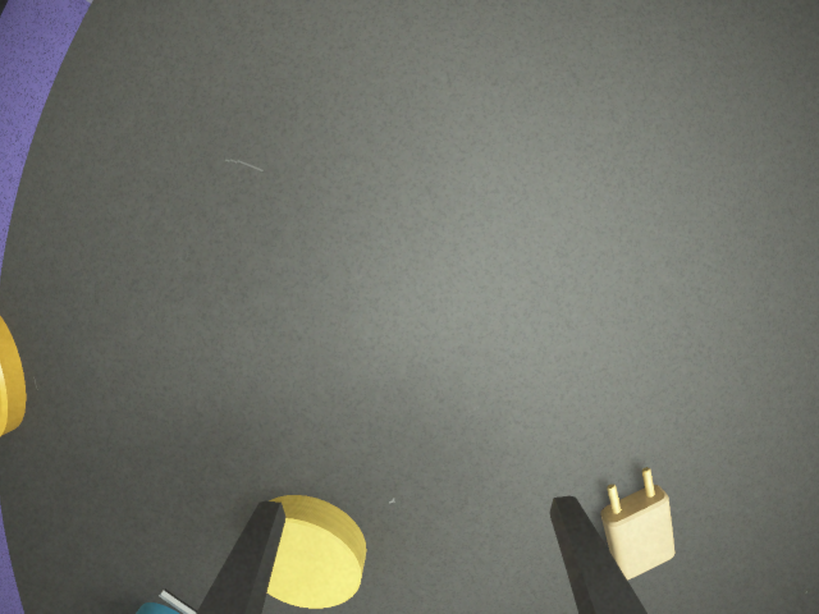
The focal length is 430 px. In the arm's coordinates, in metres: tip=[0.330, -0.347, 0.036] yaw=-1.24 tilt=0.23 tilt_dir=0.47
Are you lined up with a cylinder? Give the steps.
Cylinder: at (316, 554)
Spot straight below the gripper: (422, 399)
Offset right in the picture: about -0.048 m
Offset up in the picture: about -0.070 m
Picture right, in the arm's axes = (cos(yaw), sin(yaw)) = (cos(-1.24), sin(-1.24)) = (0.325, -0.946)
Picture up, in the arm's axes = (-sin(yaw), cos(yaw)) = (0.946, 0.325)
Move = offset right * picture right + offset up * picture up = -0.048 * (0.325, -0.946) + (-0.070) * (0.946, 0.325) = (-0.082, 0.023) m
New position = tip + move = (0.330, -0.347) + (-0.082, 0.023) = (0.248, -0.324) m
Distance to move = sqrt((-0.082)^2 + 0.023^2) = 0.085 m
Lined up (within 0.02 m)? 0.085 >= 0.02, so no
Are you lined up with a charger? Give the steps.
Charger: at (639, 527)
Spot straight below the gripper: (422, 399)
Offset right in the picture: about 0.105 m
Offset up in the picture: about -0.067 m
Picture right, in the arm's axes = (cos(yaw), sin(yaw)) = (cos(-1.24), sin(-1.24)) = (0.325, -0.946)
Picture up, in the arm's axes = (-sin(yaw), cos(yaw)) = (0.946, 0.325)
Move = offset right * picture right + offset up * picture up = 0.105 * (0.325, -0.946) + (-0.067) * (0.946, 0.325) = (-0.029, -0.121) m
New position = tip + move = (0.330, -0.347) + (-0.029, -0.121) = (0.301, -0.468) m
Distance to move = sqrt((-0.029)^2 + (-0.121)^2) = 0.124 m
Lined up (within 0.02 m)? 0.124 >= 0.02, so no
